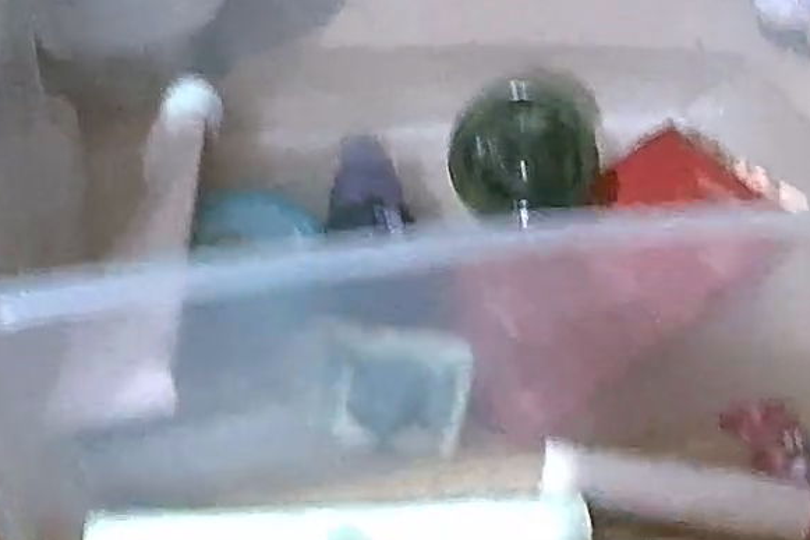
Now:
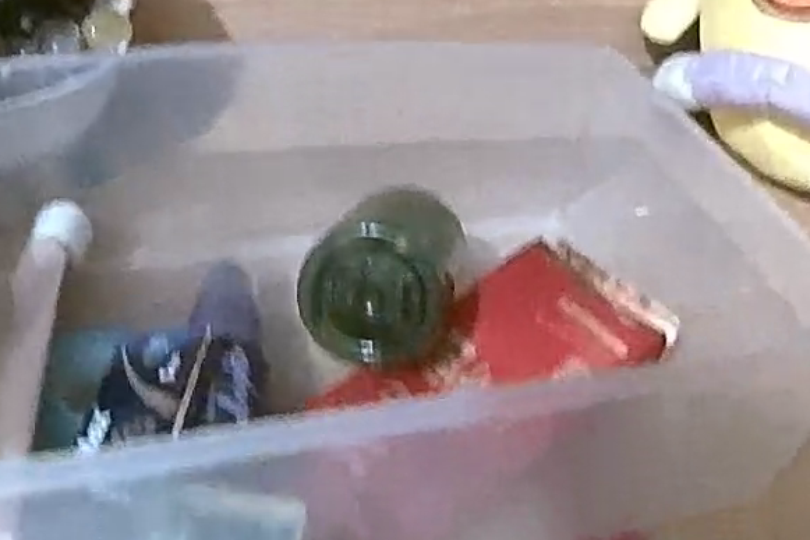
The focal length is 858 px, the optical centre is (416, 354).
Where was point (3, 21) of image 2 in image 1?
out of view
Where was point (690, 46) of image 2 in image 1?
out of view
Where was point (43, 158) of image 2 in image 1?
[170, 43]
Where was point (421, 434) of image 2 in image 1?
[611, 254]
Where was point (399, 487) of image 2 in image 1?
[580, 317]
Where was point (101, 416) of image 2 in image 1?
hidden
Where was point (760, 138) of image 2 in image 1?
out of view
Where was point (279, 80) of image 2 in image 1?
out of view
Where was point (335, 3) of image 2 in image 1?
out of view
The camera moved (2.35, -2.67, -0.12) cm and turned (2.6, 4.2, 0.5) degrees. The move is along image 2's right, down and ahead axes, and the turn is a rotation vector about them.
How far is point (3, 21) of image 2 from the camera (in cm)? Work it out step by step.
Match in image 1: out of view, so can't triangulate
Depth by eye ≈ 27.0 cm
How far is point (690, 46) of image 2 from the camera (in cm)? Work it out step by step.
Match in image 1: out of view, so can't triangulate
Depth by eye ≈ 45.0 cm
